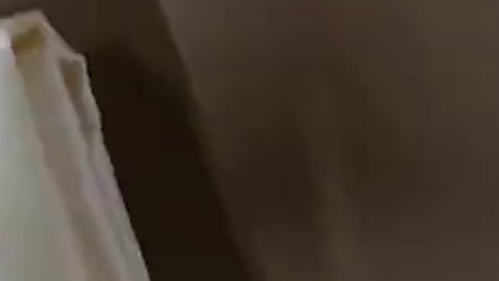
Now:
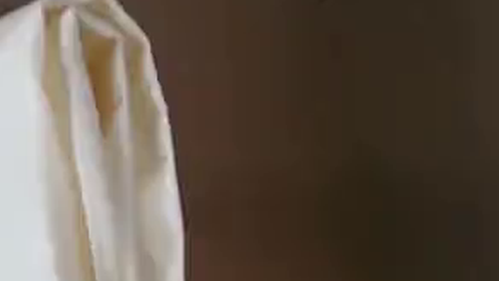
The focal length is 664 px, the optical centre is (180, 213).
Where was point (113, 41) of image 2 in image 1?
moved
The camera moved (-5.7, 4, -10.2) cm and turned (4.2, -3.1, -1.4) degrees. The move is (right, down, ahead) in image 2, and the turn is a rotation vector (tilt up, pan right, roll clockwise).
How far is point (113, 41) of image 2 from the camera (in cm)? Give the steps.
Match in image 1: it moved, so can't triangulate
Estimated depth ≈ 17.0 cm
